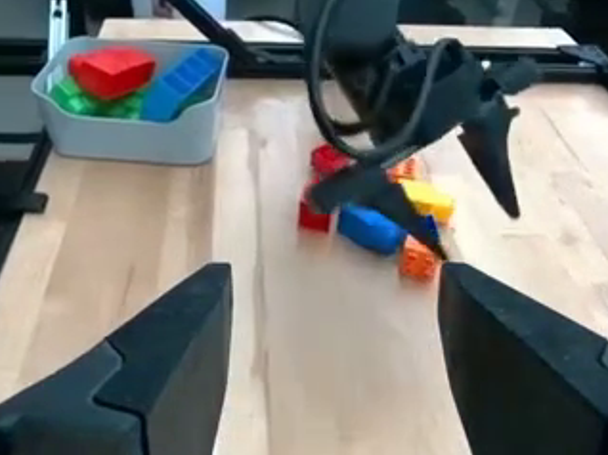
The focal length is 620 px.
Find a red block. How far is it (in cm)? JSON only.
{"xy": [113, 71], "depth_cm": 65.8}
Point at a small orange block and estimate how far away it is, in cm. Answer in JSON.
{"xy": [415, 268], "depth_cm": 54.9}
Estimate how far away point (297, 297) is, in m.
0.534
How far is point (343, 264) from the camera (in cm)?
56.5
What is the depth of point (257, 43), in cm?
87.9
